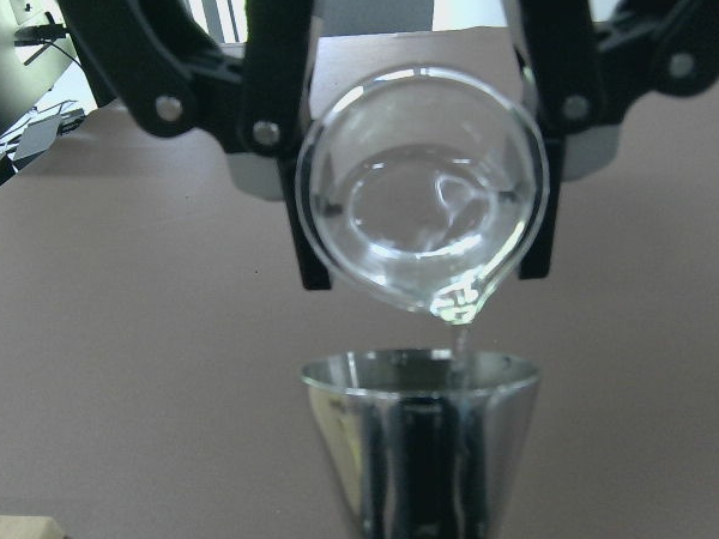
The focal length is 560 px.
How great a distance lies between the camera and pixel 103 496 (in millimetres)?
299

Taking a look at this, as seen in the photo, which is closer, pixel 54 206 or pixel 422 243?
pixel 422 243

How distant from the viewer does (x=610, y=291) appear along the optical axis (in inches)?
15.72

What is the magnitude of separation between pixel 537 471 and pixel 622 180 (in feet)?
1.146

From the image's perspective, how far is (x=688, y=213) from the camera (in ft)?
1.554

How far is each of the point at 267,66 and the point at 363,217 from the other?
37 millimetres

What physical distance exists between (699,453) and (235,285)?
329mm

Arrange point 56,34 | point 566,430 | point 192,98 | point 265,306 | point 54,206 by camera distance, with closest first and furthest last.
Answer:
point 192,98 → point 566,430 → point 265,306 → point 54,206 → point 56,34

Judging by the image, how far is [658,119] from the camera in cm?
64.1

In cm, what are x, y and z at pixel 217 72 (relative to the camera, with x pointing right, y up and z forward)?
(-2.8, 3.9, 10.9)

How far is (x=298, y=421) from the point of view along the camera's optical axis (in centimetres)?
32.9

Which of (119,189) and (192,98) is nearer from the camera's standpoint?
(192,98)

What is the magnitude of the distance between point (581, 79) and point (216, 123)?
71mm

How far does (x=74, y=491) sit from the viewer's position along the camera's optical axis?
0.993 feet

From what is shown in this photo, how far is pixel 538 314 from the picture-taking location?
387 mm

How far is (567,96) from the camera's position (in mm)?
101

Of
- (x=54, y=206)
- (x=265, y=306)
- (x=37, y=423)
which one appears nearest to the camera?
(x=37, y=423)

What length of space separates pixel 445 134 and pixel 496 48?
0.918m

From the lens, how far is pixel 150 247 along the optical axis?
50.4 centimetres

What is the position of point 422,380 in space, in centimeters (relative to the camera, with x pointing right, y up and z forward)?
(1.8, -3.2, 16.3)

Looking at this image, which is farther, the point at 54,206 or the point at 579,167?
the point at 54,206

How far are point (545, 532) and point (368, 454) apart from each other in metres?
0.199

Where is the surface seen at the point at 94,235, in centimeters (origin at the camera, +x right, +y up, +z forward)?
(-25.0, 3.2, 52.8)
